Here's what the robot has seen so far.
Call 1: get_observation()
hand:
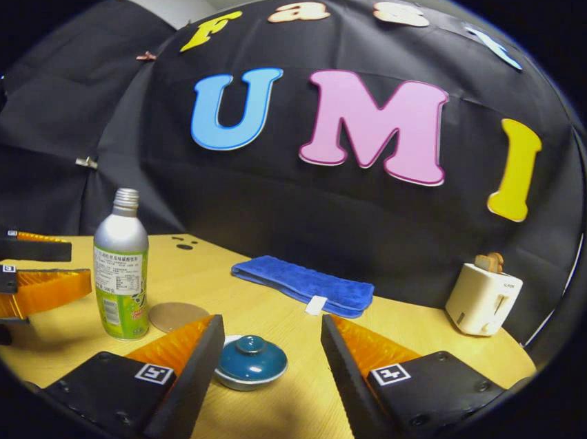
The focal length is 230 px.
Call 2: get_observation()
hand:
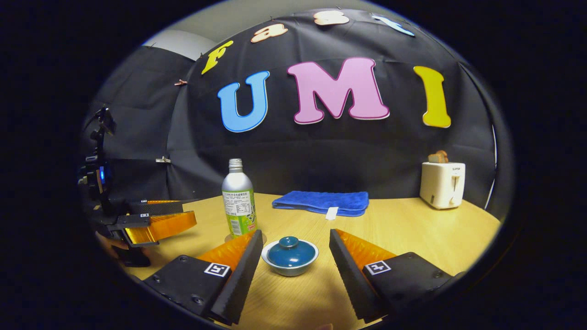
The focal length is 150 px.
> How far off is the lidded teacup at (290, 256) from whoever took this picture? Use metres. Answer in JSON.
{"estimate_m": 0.164}
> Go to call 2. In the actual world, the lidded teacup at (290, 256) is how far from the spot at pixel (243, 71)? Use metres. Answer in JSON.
{"estimate_m": 1.004}
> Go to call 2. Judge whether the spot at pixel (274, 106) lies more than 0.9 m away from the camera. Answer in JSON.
{"estimate": false}
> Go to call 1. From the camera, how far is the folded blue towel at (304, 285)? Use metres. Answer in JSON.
{"estimate_m": 0.514}
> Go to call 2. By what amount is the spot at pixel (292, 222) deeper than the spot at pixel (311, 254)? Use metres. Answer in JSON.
{"estimate_m": 0.234}
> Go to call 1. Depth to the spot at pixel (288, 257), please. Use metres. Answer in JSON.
{"estimate_m": 0.673}
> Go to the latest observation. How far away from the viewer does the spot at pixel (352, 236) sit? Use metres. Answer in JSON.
{"estimate_m": 0.118}
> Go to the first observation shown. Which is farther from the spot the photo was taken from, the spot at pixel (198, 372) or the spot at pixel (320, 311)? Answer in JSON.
{"estimate": "spot at pixel (320, 311)"}
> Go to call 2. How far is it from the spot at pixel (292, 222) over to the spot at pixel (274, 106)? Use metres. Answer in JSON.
{"estimate_m": 0.576}
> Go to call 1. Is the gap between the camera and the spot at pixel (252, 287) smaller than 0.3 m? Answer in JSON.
{"estimate": false}
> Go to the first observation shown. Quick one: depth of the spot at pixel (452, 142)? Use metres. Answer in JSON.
{"estimate_m": 0.414}
